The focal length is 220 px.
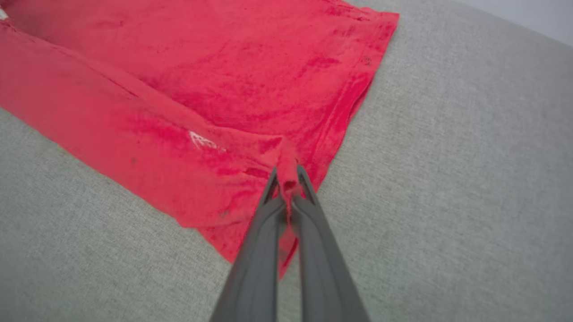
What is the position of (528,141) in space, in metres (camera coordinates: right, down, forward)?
(0.203, -0.013, 0.171)

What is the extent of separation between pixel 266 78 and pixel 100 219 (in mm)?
164

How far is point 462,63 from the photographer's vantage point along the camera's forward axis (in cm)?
19.9

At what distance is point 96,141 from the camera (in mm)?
168

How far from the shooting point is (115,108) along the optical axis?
0.567ft

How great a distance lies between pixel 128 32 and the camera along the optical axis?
0.202 metres

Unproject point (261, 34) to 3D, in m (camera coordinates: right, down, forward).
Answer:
(-0.021, -0.112, 0.197)

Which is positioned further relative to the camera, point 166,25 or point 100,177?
point 166,25

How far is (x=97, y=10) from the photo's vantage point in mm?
213

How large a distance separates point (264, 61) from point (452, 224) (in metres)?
0.191

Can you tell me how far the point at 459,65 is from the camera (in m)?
0.197

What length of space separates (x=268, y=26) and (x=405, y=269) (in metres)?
0.225

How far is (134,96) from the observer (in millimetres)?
173

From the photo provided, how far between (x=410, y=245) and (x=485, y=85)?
164 millimetres

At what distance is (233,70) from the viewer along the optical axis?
18.4 cm

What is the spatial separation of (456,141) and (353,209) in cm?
10.2

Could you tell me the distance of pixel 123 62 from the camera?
0.620ft

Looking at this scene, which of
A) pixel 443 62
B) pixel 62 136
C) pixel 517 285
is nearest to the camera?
pixel 517 285

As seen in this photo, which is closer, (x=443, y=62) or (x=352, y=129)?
(x=352, y=129)

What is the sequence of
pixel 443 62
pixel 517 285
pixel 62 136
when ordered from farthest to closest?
pixel 443 62, pixel 62 136, pixel 517 285

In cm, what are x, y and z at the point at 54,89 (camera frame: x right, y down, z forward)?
(-20.1, -6.0, 18.1)

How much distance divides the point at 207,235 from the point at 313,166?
0.282ft
